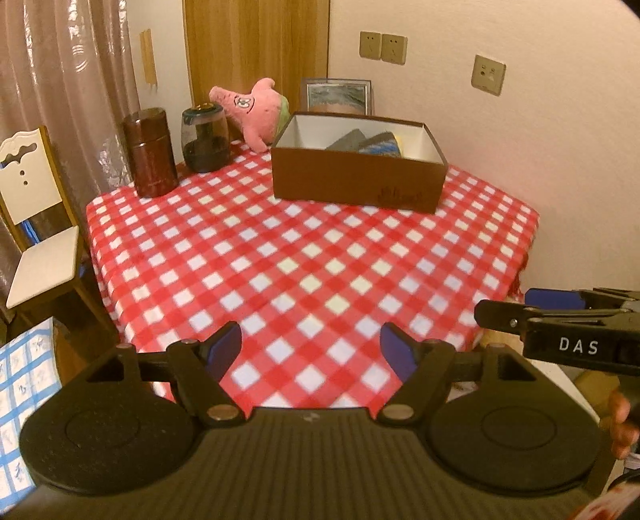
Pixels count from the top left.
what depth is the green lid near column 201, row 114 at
I'd say 60.2 cm.
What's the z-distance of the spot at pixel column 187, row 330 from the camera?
That's 37.5 cm.
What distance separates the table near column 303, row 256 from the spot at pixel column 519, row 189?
It's about 59.8 cm.
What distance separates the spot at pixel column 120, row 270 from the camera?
The spot at pixel column 120, row 270 sits about 44.5 cm away.
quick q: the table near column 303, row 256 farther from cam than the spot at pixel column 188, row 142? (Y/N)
N
